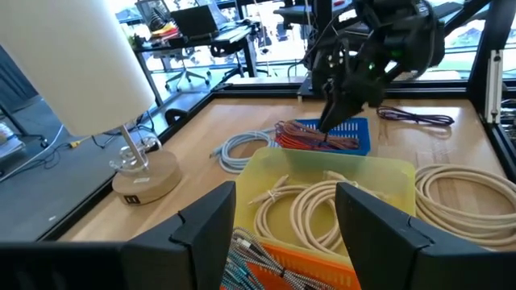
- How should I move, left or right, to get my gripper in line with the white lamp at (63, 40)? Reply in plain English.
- Horizontally, the white lamp is offset from the gripper to the left.
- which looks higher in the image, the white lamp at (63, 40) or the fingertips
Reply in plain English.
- The white lamp at (63, 40) is higher in the image.
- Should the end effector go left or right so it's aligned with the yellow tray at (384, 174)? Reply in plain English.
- The yellow tray lies to the gripper's right.
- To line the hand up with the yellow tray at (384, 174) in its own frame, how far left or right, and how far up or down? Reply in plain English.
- The sideways and vertical offset from the gripper's axis to the yellow tray at (384, 174) is 18.4 centimeters right and 12.4 centimeters down.
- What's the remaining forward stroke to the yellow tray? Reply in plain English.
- The fingertips would draw level with the yellow tray after a forward move of 27.5 centimeters.
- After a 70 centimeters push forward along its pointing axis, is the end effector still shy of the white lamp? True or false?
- False
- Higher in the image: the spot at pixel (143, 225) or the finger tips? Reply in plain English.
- The finger tips are higher in the image.
